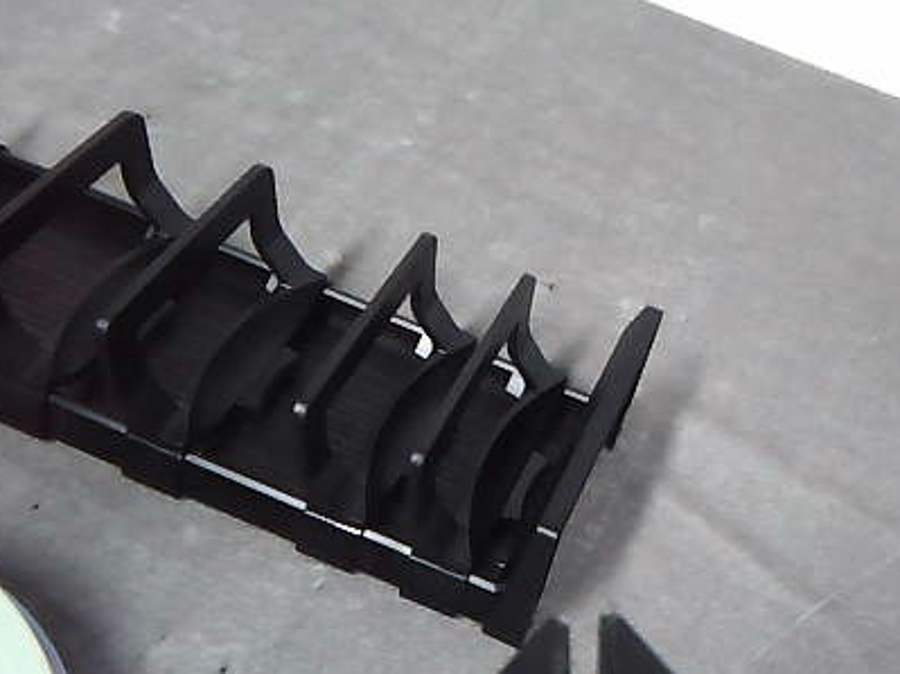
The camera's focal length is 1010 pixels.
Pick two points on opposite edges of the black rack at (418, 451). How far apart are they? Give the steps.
Actual size ~ 13.0 cm
Edges: (139, 478), (260, 164)
Size in pixels = sqrt((260 - 139)**2 + (478 - 164)**2) = 337 px
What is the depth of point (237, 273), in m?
0.43
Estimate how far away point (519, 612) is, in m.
0.36
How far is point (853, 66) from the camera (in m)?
0.69
